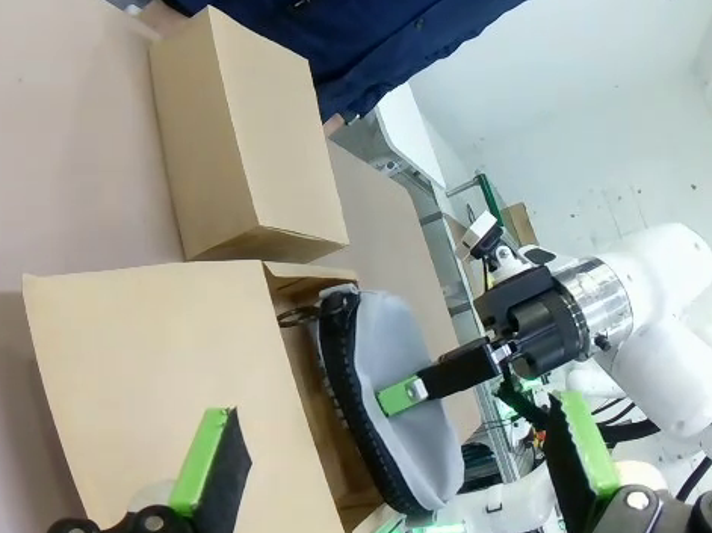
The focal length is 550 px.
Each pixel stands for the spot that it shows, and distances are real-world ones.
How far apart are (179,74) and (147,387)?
1.022ft

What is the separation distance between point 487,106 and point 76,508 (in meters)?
3.382

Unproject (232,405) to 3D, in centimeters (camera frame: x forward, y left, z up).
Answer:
(35.8, 8.5, -9.4)

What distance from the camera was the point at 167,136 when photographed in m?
0.489

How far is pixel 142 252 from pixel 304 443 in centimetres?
20.1

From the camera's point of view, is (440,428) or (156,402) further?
(440,428)

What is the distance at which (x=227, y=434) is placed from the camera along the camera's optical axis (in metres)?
0.128

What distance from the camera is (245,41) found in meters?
0.521

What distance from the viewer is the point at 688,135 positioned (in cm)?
322.4

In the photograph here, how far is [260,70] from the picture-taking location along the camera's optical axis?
536 millimetres

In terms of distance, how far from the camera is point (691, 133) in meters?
3.217

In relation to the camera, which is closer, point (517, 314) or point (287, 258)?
point (517, 314)

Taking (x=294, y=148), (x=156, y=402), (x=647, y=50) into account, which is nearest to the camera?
(x=156, y=402)

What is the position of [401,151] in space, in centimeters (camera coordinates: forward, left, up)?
(143.9, -11.9, 30.7)

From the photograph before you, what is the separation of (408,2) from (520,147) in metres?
3.101

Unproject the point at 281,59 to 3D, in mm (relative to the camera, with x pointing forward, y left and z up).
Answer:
(580, 85, 230)

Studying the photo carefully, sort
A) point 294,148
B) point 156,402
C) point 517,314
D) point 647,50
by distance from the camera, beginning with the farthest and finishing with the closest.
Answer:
point 647,50 → point 294,148 → point 517,314 → point 156,402

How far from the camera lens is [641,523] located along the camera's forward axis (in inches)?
3.09

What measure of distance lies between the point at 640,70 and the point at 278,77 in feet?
11.507

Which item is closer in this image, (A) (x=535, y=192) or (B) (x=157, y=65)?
(B) (x=157, y=65)

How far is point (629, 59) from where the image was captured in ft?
10.146

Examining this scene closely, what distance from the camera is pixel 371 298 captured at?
445 mm

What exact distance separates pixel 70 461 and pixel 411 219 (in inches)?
41.08
